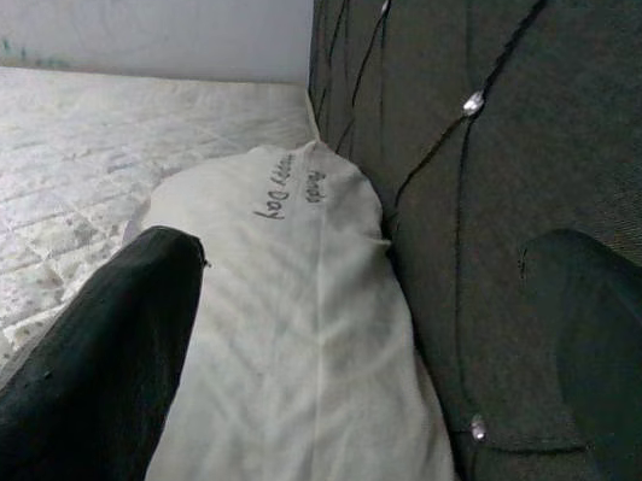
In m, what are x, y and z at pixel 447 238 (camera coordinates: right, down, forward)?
(0.098, -0.002, 0.380)

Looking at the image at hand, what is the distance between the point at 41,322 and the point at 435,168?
0.487m

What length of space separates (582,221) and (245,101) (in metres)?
1.120

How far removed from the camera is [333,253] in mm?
458

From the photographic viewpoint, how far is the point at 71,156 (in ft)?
3.043

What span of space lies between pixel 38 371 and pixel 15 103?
1290 mm

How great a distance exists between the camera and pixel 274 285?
0.413 meters

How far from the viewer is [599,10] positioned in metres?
0.211

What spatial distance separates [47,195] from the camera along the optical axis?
0.807m

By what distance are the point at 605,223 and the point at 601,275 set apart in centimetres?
15.0

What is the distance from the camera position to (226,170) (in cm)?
59.3

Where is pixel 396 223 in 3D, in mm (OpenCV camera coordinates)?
(79, -18, 517)

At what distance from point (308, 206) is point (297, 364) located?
0.199 m

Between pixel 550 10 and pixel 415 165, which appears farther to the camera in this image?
pixel 415 165

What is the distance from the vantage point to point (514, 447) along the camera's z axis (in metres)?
0.284

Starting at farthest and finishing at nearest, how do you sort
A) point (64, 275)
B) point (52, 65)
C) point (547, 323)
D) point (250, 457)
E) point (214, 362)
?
point (52, 65) > point (64, 275) > point (214, 362) > point (250, 457) > point (547, 323)

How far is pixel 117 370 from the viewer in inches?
2.57

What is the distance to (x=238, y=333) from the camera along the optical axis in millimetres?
374

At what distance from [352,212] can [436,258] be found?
0.513ft

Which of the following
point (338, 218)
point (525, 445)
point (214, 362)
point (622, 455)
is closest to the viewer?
point (622, 455)

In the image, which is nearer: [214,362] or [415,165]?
[214,362]

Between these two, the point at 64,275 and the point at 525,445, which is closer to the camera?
the point at 525,445

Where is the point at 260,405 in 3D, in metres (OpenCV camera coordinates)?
(-0.040, 0.110, 0.333)
